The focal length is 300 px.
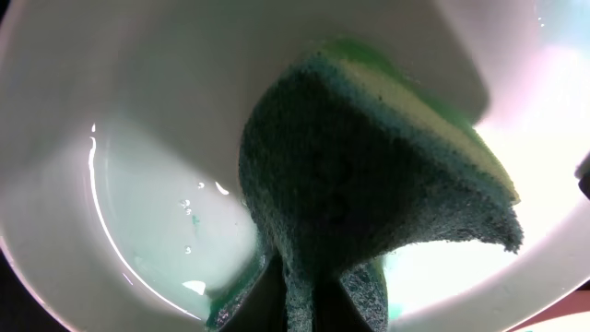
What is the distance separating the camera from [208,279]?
0.364 feet

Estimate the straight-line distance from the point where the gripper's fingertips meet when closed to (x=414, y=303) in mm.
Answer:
84

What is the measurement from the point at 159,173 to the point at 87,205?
22mm

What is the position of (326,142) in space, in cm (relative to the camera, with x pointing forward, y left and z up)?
(7.4, -0.7, 0.6)

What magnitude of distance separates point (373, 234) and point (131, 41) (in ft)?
0.242

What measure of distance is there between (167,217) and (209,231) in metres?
0.014

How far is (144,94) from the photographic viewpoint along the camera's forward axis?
0.070m

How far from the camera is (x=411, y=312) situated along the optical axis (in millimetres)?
150

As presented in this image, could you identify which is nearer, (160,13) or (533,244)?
(160,13)

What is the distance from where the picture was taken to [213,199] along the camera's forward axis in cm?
9.1

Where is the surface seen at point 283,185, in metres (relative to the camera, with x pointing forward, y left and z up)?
(0.077, 0.003, -0.005)

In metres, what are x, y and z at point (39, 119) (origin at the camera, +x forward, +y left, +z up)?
(0.065, 0.056, 0.010)

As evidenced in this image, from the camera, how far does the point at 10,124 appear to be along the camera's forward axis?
0.204 ft

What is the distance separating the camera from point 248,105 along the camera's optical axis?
0.077m

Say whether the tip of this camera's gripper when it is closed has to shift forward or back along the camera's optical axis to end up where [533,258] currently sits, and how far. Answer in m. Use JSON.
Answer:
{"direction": "forward", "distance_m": 0.042}

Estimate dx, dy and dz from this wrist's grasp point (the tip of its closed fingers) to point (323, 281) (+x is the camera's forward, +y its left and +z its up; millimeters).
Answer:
(-21, -7, 5)

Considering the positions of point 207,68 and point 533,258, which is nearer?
point 207,68

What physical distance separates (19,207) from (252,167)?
0.059m

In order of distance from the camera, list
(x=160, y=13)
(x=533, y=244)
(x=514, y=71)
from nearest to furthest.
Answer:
(x=160, y=13) < (x=514, y=71) < (x=533, y=244)

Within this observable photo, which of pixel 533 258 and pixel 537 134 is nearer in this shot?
pixel 537 134

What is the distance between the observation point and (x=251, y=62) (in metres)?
0.070

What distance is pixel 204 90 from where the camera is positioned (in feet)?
0.236

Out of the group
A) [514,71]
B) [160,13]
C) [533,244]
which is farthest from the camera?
[533,244]

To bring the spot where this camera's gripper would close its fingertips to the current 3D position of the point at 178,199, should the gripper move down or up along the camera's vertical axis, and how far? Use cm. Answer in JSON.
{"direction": "up", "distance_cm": 2.4}

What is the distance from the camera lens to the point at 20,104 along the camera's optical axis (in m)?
0.061

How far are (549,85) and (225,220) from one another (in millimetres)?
104
